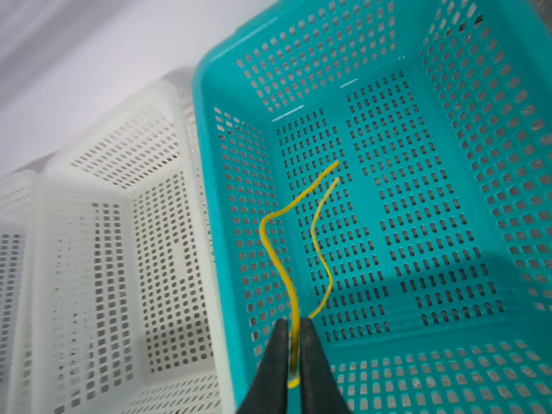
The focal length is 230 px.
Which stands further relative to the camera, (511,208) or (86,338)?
(86,338)

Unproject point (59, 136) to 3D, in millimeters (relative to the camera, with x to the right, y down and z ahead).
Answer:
(-317, -98, 366)

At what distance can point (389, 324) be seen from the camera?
0.748 feet

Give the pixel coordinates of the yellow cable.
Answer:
(284, 273)

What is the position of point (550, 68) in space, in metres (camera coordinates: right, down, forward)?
(0.163, -0.077, 0.122)

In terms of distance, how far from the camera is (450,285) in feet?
0.689

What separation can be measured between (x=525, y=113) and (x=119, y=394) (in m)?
0.501

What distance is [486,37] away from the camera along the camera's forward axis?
154 millimetres

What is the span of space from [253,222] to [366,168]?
0.455 feet

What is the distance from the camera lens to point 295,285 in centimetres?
26.2

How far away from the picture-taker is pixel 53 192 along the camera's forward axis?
356 millimetres

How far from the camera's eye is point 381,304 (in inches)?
9.18

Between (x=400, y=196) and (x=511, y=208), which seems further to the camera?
(x=400, y=196)

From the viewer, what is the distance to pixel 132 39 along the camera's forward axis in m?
0.250

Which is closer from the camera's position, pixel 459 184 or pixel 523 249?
pixel 523 249

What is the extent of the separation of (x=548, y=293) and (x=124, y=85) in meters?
0.462

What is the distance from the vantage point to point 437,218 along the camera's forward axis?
22.1 centimetres

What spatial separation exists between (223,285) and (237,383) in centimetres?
6.7
